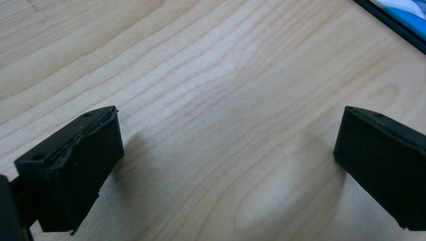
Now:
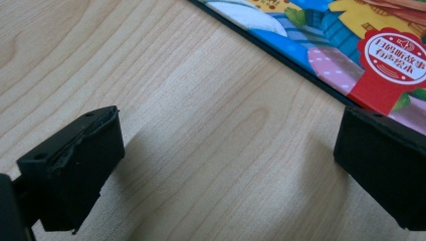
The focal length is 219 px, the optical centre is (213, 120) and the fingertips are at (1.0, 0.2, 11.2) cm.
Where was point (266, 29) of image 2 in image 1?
[404, 9]
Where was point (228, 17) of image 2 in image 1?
out of view
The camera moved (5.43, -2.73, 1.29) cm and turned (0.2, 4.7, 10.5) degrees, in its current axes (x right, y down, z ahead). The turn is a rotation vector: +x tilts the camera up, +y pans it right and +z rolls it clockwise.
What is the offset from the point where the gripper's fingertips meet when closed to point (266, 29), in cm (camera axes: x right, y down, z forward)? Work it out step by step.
In image 1: (404, 9)
Lens distortion: small
Corrected for the turn = (404, 9) rotated by (-0.2, -4.7, -10.5) degrees = (353, -13)
Shift in x = 353 - 266 = 87 px
Pixels from centre = 353 - 213 = 140 px
Depth = (focal length * move right - pixels from centre * move ahead) / shift = (219 * 5.43 - 140 * 1.29) / 87 = (1189.17 - 180.6) / 87 = 1008.57 / 87 = 11.6 cm
Right of the camera = (x - centre x) * depth / focal length = (266 - 213) * 11.6 / 219 = 2.8 cm
Down from the camera = (y - centre y) * depth / focal length = (29 - 120) * 11.6 / 219 = -4.8 cm
From the fingertips = (right, down, depth) - fingertips = (2.8, -4.8, 11.6) - (1.0, 0.2, 11.2) = (1.8, -5.0, 0.4) cm
Between the fingers? no
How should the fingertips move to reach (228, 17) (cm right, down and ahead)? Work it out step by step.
In image 1: out of view, so can't triangulate
Depth ~ 12.4 cm
Right of the camera = (x - centre x) * depth / focal length = (228 - 213) * 12.4 / 219 = 0.8 cm
Down from the camera = (y - centre y) * depth / focal length = (17 - 120) * 12.4 / 219 = -5.8 cm
From the fingertips = (right, down, depth) - fingertips = (0.8, -5.8, 12.4) - (1.0, 0.2, 11.2) = (-0.2, -6.0, 1.2) cm
Between the fingers? no
